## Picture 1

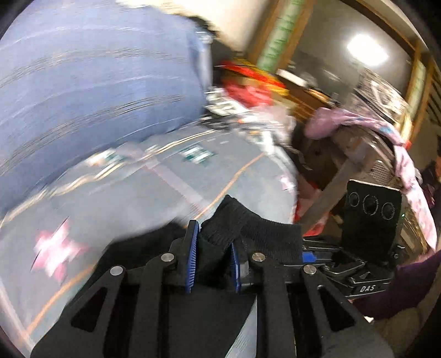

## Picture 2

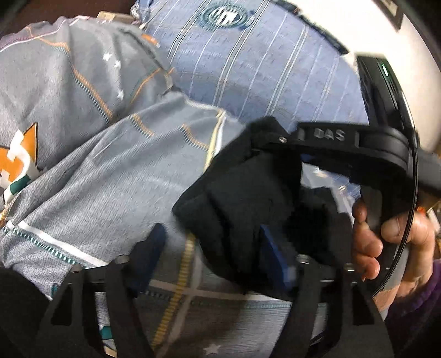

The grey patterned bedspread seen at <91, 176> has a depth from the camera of 12.7 cm.
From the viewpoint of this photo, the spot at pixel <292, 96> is 40.8 cm away.
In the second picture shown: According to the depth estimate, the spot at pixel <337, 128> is 9.0 cm from the camera.
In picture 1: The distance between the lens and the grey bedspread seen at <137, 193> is 29.5 cm.
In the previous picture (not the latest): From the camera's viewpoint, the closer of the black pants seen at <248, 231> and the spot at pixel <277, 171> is the black pants seen at <248, 231>.
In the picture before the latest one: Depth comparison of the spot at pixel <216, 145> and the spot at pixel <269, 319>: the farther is the spot at pixel <216, 145>.
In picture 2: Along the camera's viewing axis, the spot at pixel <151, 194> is 15.7 cm out.
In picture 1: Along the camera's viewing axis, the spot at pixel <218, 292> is 10.2 cm out.
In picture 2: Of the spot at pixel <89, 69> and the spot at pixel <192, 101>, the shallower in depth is the spot at pixel <89, 69>.
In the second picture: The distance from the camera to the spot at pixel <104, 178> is 13.6 cm.
